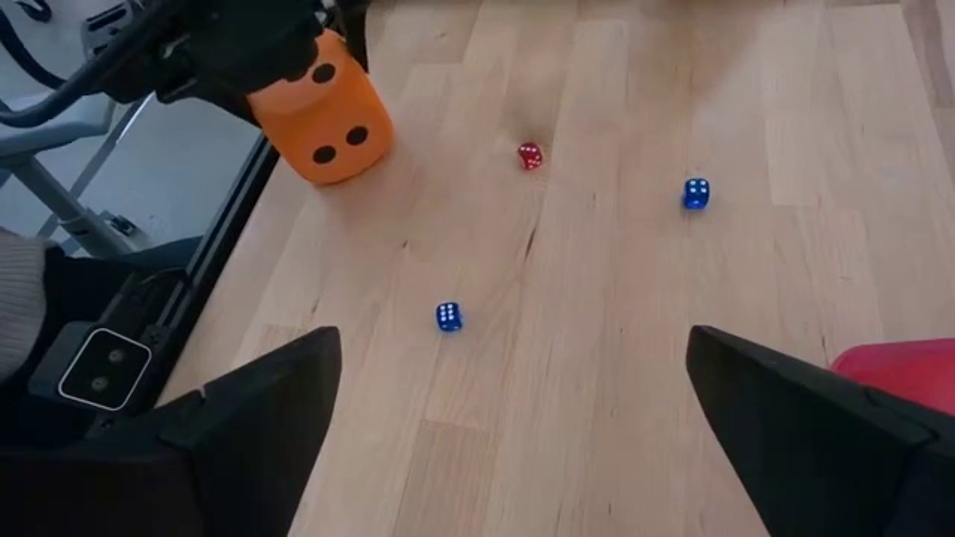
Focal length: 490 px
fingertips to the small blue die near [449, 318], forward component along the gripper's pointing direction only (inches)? The small blue die near [449, 318]: 6.6 in.
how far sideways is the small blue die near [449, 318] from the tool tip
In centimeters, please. Probably 2.6 cm left.
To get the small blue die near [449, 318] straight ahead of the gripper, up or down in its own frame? Move the gripper down.
